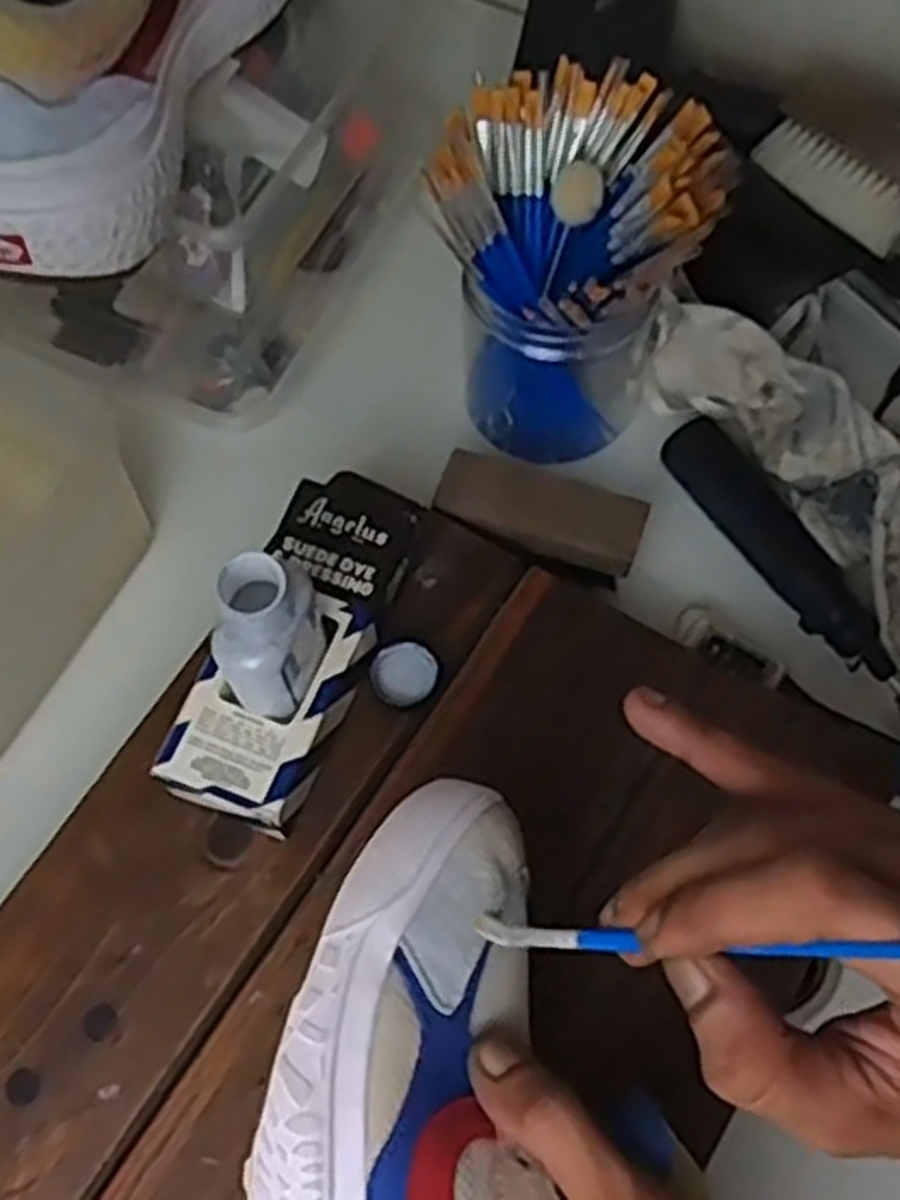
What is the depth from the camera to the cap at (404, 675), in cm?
46.2
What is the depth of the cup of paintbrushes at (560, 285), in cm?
49.4
